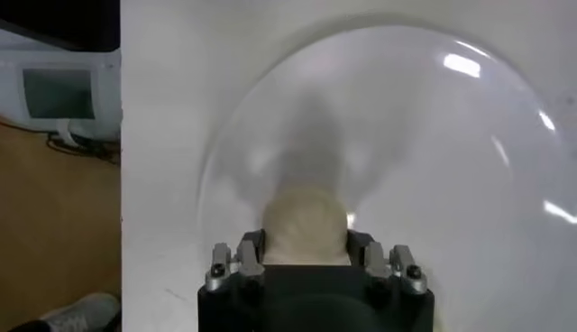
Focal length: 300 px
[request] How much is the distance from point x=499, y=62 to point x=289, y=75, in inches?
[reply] approx 6.8 inches
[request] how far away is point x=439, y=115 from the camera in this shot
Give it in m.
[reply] Maybe 0.256 metres.
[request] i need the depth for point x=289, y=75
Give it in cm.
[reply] That's 23.5 centimetres.
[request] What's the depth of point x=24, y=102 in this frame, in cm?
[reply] 73.8 centimetres, roughly.
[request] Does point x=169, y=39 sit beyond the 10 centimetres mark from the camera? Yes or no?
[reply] yes
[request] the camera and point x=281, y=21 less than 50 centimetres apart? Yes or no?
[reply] yes
